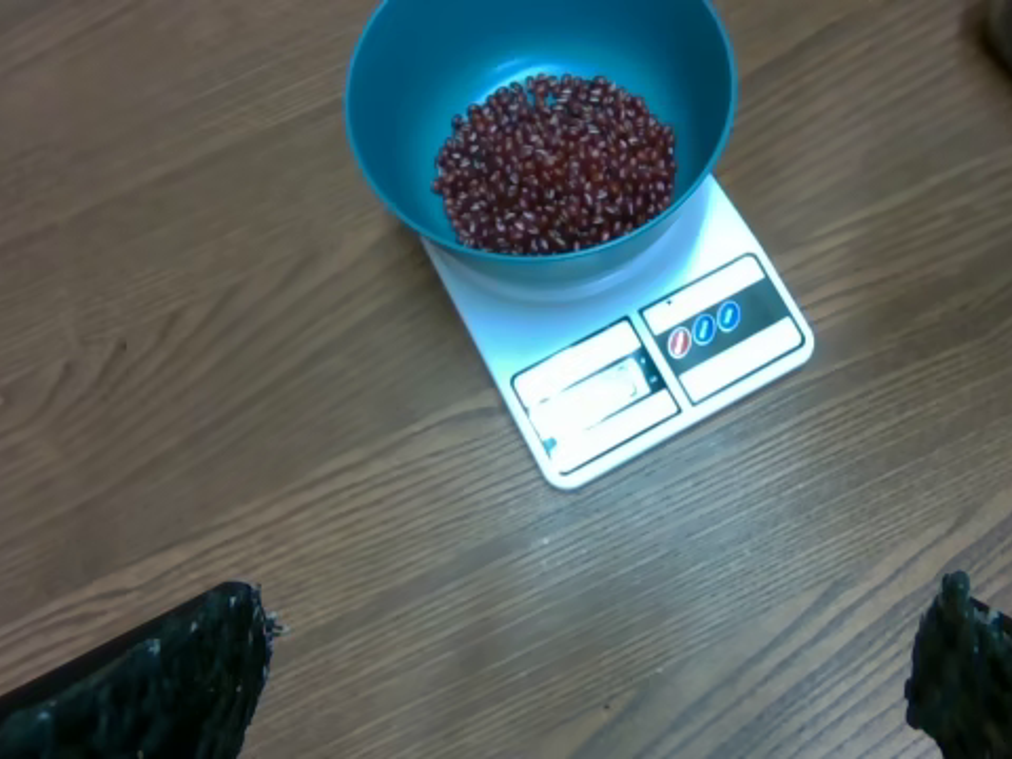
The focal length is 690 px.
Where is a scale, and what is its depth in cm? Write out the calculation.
Pixel: (629, 348)
Opposite edges: (490, 369), (750, 235)
Apparent span = sqrt((750 - 490)**2 + (369 - 235)**2) = 292 px
True span ~ 15.1 cm
Distance = focal length * true span / apparent span = 690 * 15.1 / 292 = 35.7 cm
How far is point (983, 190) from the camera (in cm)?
38.5
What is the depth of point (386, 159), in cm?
31.1
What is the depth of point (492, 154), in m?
0.35
